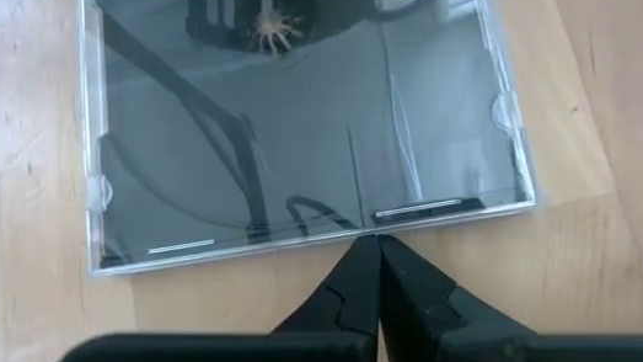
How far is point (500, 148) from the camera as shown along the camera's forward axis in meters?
0.10

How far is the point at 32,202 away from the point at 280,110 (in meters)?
0.08

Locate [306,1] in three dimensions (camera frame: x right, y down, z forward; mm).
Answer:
(-4, -53, 119)

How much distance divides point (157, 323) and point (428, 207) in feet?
0.27

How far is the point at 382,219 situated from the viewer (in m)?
0.11

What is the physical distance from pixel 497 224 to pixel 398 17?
63 mm

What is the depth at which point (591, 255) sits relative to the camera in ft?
0.31

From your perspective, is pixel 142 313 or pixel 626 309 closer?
pixel 626 309

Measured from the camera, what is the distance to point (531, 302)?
0.311ft

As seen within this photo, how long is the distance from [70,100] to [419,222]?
0.11 meters

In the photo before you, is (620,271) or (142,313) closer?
(620,271)

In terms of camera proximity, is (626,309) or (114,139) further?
(114,139)

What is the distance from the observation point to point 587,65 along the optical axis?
0.10 meters

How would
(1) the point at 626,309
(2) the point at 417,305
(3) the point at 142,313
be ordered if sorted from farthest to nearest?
(3) the point at 142,313 → (1) the point at 626,309 → (2) the point at 417,305

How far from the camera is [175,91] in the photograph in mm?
118

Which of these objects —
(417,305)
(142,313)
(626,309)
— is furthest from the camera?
(142,313)

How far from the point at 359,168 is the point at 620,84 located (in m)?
0.07

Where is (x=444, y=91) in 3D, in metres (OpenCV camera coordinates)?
(0.033, -0.024, 0.107)

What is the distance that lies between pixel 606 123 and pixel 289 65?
8.5 cm

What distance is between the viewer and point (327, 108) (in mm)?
112

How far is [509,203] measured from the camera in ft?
0.33

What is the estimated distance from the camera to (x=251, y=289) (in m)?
0.11

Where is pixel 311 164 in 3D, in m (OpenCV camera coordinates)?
(-0.003, -0.005, 0.111)
